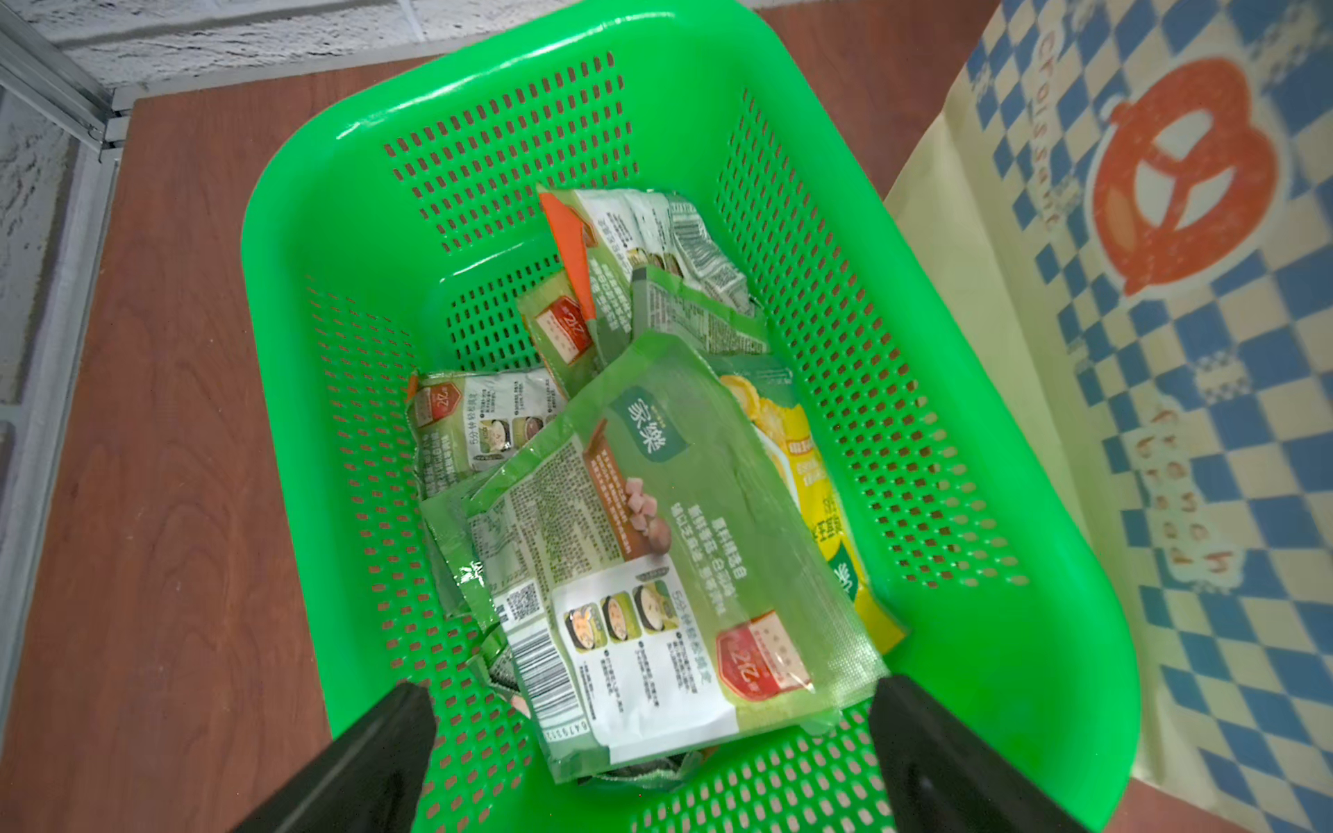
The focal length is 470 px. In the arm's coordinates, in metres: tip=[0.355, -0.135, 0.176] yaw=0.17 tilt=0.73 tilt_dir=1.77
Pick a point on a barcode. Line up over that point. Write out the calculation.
Barcode: at (536, 668)
Spot straight below the gripper: (663, 633)
Gap right in the picture: about -0.054 m
Gap up in the picture: about -0.016 m
Picture right, in the arm's axes = (cos(yaw), sin(yaw)) = (cos(0.17), sin(0.17)) = (0.986, 0.169)
Picture up, in the arm's axes = (-sin(yaw), cos(yaw)) = (-0.169, 0.986)
Move = gap right * picture right + gap up * picture up = -0.054 * (0.986, 0.169) + (-0.016) * (-0.169, 0.986) = (-0.051, -0.025) m
Target = tip + move = (0.355, -0.135) + (-0.051, -0.025) = (0.304, -0.160) m
Distance to move = sqrt((-0.051)^2 + (-0.025)^2) = 0.057 m
Lined up before moving (within 0.02 m)? 0.057 >= 0.02, so no
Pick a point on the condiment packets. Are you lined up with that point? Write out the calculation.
Condiment packets: at (650, 550)
Spot straight below the gripper: (663, 633)
Gap right in the picture: about -0.005 m
Gap up in the picture: about 0.028 m
Picture right, in the arm's axes = (cos(yaw), sin(yaw)) = (cos(0.17), sin(0.17)) = (0.986, 0.169)
Picture up, in the arm's axes = (-sin(yaw), cos(yaw)) = (-0.169, 0.986)
Move = gap right * picture right + gap up * picture up = -0.005 * (0.986, 0.169) + 0.028 * (-0.169, 0.986) = (-0.010, 0.027) m
Target = tip + move = (0.355, -0.135) + (-0.010, 0.027) = (0.345, -0.108) m
Distance to move = sqrt((-0.010)^2 + 0.027^2) = 0.029 m
Lined up (within 0.02 m)? 0.029 >= 0.02, so no
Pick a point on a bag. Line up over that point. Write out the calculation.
Bag: at (1011, 376)
Spot straight below the gripper: (663, 633)
Gap right in the picture: about 0.146 m
Gap up in the picture: about 0.095 m
Picture right, in the arm's axes = (cos(yaw), sin(yaw)) = (cos(0.17), sin(0.17)) = (0.986, 0.169)
Picture up, in the arm's axes = (-sin(yaw), cos(yaw)) = (-0.169, 0.986)
Move = gap right * picture right + gap up * picture up = 0.146 * (0.986, 0.169) + 0.095 * (-0.169, 0.986) = (0.128, 0.118) m
Target = tip + move = (0.355, -0.135) + (0.128, 0.118) = (0.483, -0.017) m
Distance to move = sqrt(0.128^2 + 0.118^2) = 0.174 m
Lined up before moving (within 0.02 m)? 0.174 >= 0.02, so no
